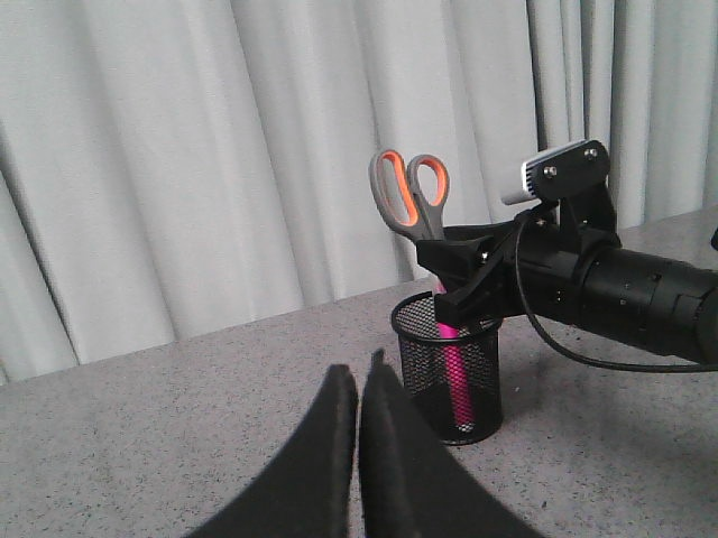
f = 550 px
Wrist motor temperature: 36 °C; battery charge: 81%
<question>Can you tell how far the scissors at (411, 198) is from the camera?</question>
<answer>43.6 cm</answer>
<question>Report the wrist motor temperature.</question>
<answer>The wrist motor temperature is 36 °C.</answer>
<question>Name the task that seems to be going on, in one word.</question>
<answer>Grasping</answer>
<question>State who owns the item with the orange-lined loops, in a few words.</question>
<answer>Can't tell from the photo</answer>
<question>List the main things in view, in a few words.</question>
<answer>Scissors, black mesh cup, black robot gripper, white curtain</answer>
